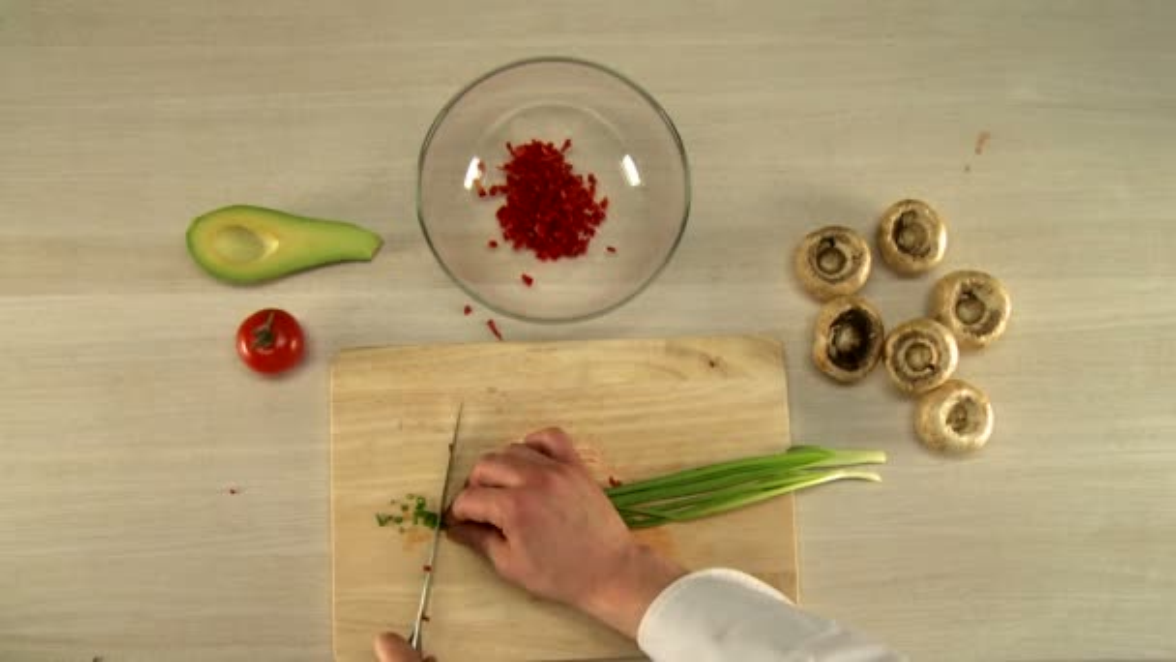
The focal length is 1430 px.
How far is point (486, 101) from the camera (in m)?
0.936
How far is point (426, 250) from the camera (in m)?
0.929
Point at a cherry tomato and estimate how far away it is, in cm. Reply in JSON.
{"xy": [269, 341], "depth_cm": 89.3}
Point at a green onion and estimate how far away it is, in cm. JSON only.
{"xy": [735, 484], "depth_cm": 89.6}
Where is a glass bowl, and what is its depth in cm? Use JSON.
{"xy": [596, 150], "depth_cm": 94.4}
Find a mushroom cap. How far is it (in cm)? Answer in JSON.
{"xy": [848, 339], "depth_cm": 92.2}
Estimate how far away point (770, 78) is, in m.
0.957
